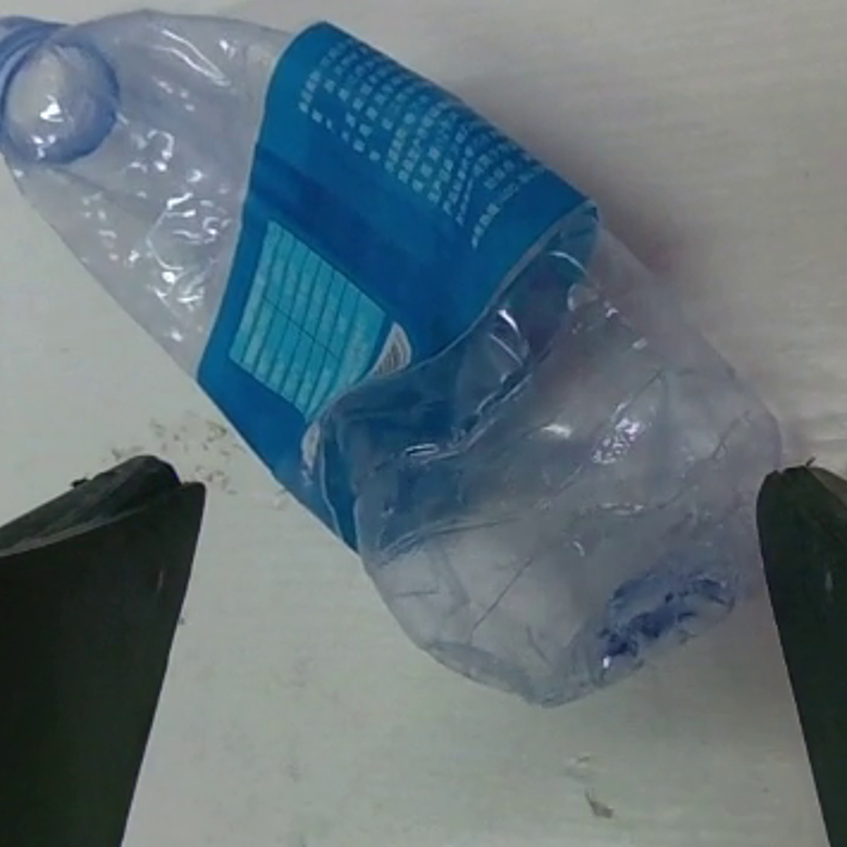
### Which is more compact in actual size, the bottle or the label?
the label

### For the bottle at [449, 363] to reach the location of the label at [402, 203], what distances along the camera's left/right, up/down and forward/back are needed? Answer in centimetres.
left 0.8 centimetres, up 2.7 centimetres, forward 0.1 centimetres

